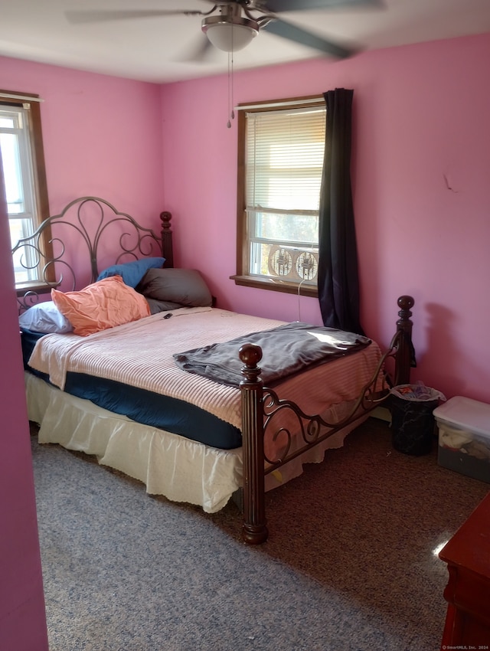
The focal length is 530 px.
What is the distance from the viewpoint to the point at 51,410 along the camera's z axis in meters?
3.30

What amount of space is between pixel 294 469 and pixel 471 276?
149 cm

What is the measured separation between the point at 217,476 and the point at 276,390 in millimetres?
488

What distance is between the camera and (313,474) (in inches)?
115

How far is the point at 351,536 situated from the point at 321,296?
1657 millimetres

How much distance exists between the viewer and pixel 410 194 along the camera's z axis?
324 centimetres

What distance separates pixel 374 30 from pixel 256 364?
1.86 meters

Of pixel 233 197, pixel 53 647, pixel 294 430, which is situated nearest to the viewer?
pixel 53 647

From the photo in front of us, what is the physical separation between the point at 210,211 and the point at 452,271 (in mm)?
2010

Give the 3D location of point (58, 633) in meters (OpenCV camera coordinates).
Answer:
(-0.66, 1.08, 1.88)

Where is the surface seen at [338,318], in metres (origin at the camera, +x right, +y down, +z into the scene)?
(0.62, -0.04, 3.55)

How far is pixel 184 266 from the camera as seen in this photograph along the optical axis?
4629 mm

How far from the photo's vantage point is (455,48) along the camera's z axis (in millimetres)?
2912

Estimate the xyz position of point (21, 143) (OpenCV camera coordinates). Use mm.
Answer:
(-1529, -1241, 3639)

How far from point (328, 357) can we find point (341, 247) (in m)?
0.85

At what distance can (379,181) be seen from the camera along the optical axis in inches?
132

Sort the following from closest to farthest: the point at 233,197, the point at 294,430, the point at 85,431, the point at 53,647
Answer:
the point at 53,647, the point at 294,430, the point at 85,431, the point at 233,197

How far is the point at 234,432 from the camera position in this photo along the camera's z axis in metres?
2.39

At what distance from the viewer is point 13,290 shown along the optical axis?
3.42ft

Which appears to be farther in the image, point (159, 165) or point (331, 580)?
point (159, 165)

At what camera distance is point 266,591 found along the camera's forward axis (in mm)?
2070

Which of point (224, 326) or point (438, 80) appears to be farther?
point (224, 326)

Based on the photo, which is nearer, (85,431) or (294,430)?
(294,430)
